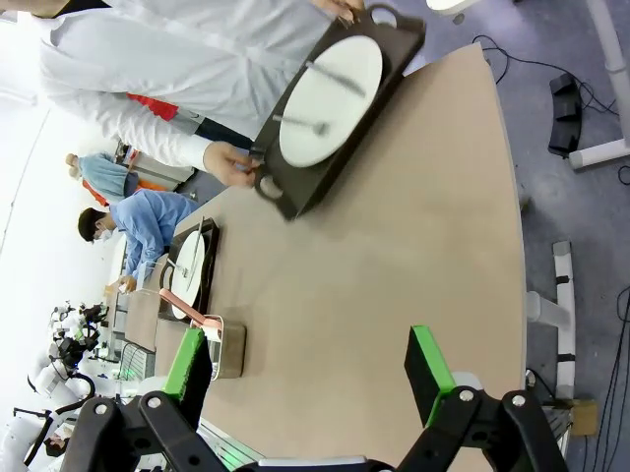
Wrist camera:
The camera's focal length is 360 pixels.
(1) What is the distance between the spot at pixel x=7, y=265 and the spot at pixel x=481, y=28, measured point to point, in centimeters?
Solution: 452
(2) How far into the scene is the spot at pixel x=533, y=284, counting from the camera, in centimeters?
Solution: 102
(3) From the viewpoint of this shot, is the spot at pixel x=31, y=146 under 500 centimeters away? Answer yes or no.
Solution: Yes
